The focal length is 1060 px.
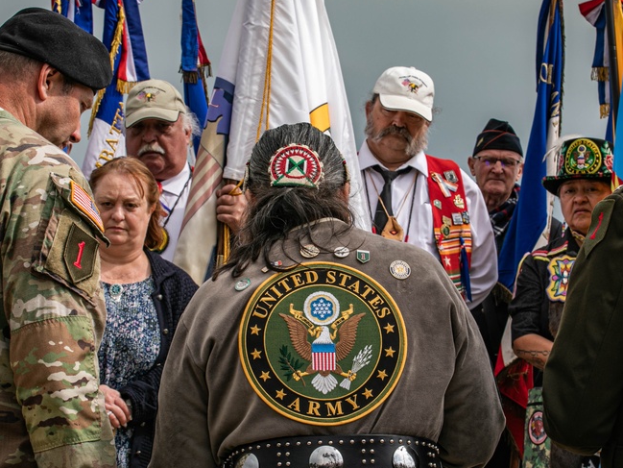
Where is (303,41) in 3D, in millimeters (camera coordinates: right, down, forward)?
(-41, -1025, 5694)

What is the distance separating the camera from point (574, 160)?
5827 millimetres

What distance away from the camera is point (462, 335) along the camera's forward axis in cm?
315

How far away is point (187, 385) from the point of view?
10.2ft

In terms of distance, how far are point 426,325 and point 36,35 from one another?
1.45m

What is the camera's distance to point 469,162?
8186 millimetres

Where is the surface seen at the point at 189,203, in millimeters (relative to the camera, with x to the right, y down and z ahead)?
(-614, -155, 5348)

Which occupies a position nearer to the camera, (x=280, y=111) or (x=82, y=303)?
(x=82, y=303)

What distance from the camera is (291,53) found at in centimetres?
554

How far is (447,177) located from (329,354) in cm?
336

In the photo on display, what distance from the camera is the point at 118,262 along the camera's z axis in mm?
4762

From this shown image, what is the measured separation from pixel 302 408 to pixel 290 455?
0.45 ft

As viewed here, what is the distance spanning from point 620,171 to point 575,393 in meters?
3.28

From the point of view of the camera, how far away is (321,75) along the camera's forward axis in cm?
564

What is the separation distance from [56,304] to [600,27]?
5803 millimetres

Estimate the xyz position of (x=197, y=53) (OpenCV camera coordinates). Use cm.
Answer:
(-79, -125, 738)

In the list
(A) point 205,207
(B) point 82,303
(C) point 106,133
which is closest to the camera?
(B) point 82,303

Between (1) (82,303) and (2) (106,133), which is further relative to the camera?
(2) (106,133)

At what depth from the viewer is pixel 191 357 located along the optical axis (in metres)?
3.11

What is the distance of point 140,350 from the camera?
4.49m

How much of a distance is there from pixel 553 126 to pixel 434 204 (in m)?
1.54

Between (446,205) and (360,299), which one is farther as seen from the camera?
(446,205)

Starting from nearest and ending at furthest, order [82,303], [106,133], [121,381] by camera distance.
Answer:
1. [82,303]
2. [121,381]
3. [106,133]
